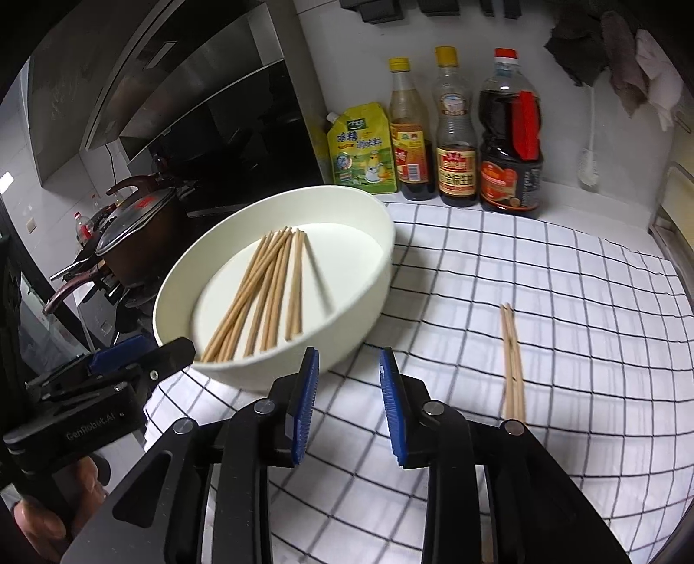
Q1. how far away is the surface at (387, 178) from the surface at (270, 185)
Report lengths in m.
A1. 0.254m

Q2. If I'm looking through this camera, how far away is the round white basin located at (347, 329), in m?
A2. 0.204m

Q3. Distance of the surface at (334, 389) from the lens, in m?
A3. 0.230m

Q4. How much greater is the camera distance to the surface at (270, 185) than to the surface at (317, 214), in m?
A4. 0.150m

Q5. Check which of the surface at (387, 178) and the surface at (266, 360) is farther from the camera.
A5. The surface at (387, 178)

Q6. which of the surface at (458, 444) and the surface at (391, 176) does the camera see from farther away
A6. The surface at (391, 176)

Q7. distance from the surface at (317, 214) to the round white basin located at (347, 329), in m?
A7. 0.234m

